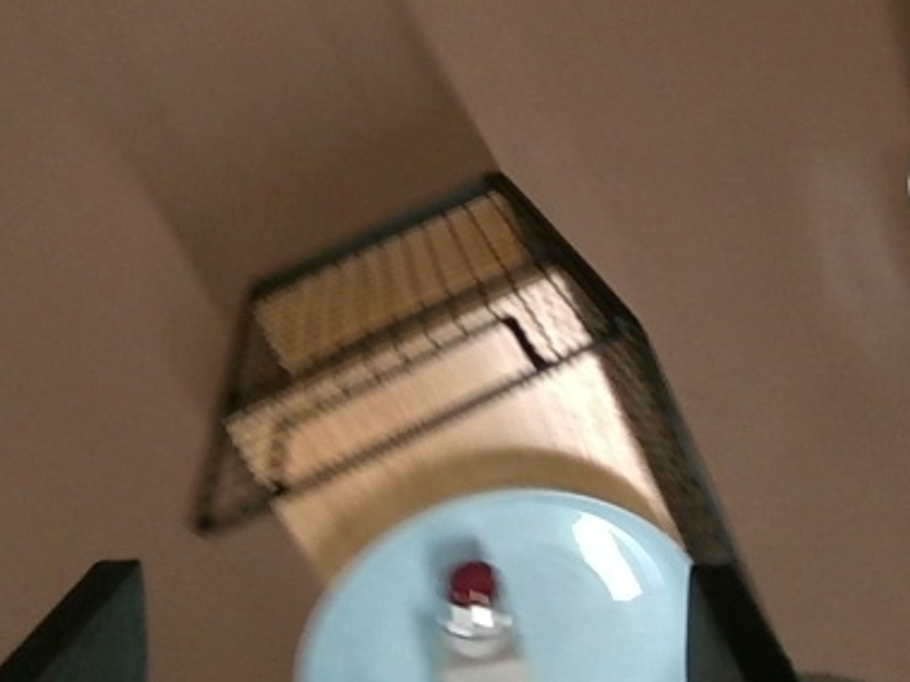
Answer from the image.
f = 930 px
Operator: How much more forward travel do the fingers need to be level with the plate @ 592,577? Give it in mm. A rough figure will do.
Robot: 248 millimeters
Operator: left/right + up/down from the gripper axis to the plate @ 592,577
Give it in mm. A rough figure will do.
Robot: 63 millimeters right, then 101 millimeters down
